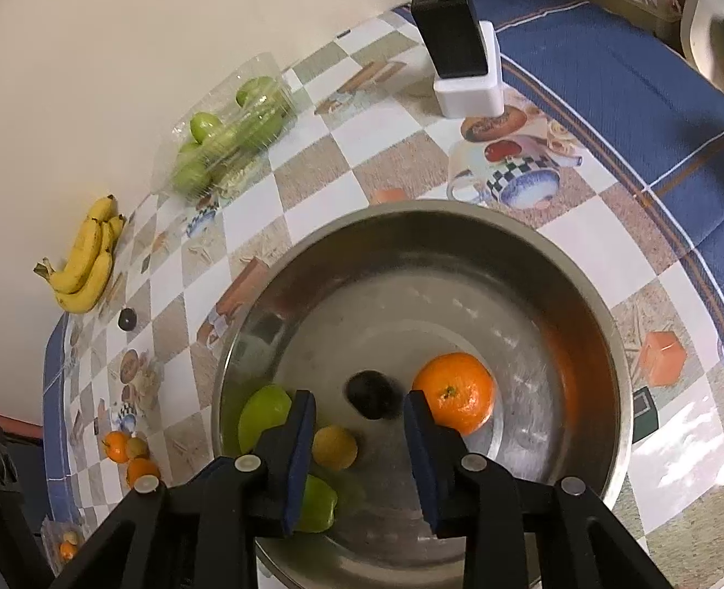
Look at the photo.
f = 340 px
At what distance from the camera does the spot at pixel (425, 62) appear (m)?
0.268
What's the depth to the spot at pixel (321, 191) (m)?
0.263
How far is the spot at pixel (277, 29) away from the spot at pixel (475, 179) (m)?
0.352
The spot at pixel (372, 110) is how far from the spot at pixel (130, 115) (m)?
0.359
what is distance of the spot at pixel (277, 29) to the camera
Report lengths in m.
0.332
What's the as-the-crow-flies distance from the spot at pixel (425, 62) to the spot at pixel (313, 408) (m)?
0.319
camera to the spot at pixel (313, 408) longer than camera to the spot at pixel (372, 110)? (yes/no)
No
